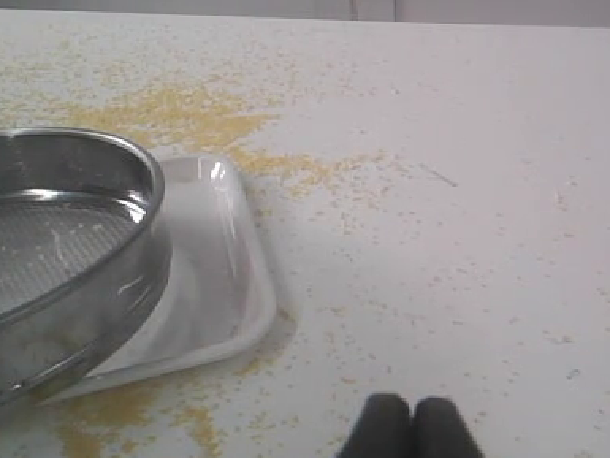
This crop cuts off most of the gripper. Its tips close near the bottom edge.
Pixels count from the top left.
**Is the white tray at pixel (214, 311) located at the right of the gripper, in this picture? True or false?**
False.

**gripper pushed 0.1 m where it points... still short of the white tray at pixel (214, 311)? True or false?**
True.

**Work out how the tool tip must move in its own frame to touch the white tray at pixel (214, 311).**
0.095 m left, 0.097 m down and 0.256 m forward.

